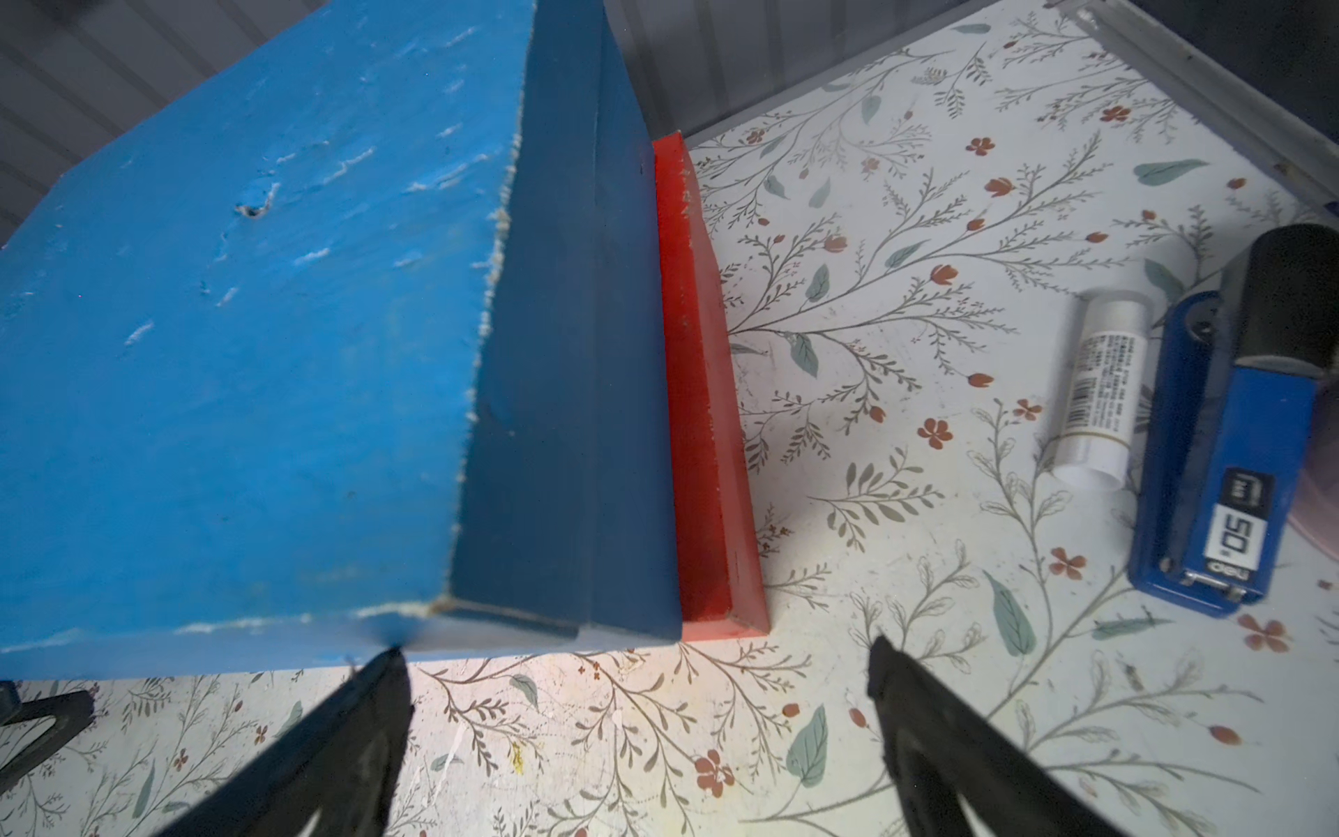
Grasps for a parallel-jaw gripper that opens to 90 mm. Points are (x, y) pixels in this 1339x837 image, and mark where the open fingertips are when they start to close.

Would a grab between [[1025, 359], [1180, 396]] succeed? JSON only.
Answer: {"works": true}

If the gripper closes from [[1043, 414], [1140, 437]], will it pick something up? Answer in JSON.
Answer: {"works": true}

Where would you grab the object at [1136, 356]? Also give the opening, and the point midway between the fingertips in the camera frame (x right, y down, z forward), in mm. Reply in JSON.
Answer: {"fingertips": [[1039, 382], [1156, 407]], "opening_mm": 47, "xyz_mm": [232, -8, 243]}

